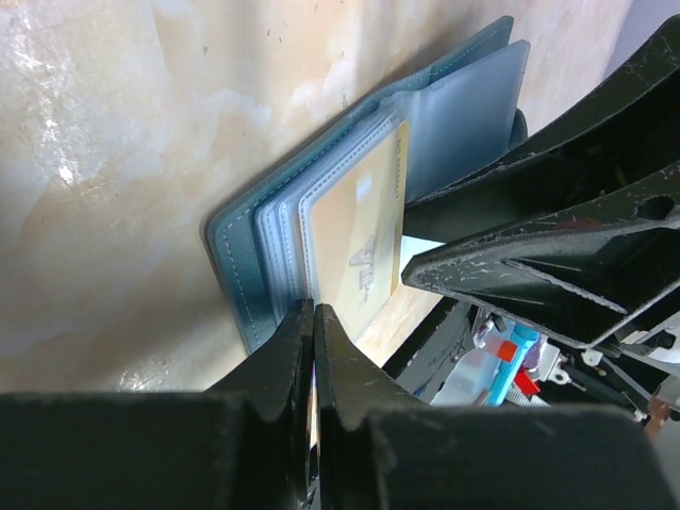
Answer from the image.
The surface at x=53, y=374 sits 3.5 inches from the camera.
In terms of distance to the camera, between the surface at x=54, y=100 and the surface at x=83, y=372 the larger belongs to the surface at x=83, y=372.
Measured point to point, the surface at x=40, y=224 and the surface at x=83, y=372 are 1.4 inches apart.
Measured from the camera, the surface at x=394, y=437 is 1.3 inches away.
